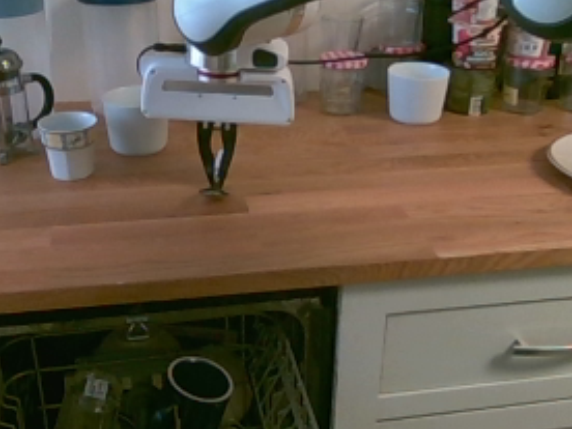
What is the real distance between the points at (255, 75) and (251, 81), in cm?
1.7
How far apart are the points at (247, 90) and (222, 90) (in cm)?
3.2
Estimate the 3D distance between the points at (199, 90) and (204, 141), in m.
0.07
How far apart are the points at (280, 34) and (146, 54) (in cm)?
20.6
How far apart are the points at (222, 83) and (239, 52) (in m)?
0.06
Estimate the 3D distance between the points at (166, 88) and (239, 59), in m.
0.11
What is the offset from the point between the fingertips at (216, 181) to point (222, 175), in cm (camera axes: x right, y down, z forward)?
0.9, -0.8, -1.8
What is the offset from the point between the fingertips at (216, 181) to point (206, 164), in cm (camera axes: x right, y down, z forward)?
-1.3, -2.2, -2.3
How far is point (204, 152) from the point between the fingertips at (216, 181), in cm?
5.2
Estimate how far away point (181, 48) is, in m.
1.05
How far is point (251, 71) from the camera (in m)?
1.03
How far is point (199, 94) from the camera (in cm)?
106.2
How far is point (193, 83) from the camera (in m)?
1.06
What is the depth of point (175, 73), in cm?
105.2
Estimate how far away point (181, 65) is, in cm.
104.7
